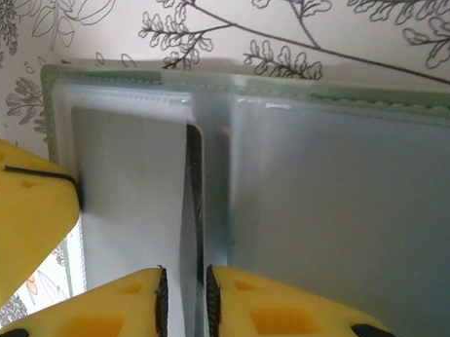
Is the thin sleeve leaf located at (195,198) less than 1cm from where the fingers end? No.
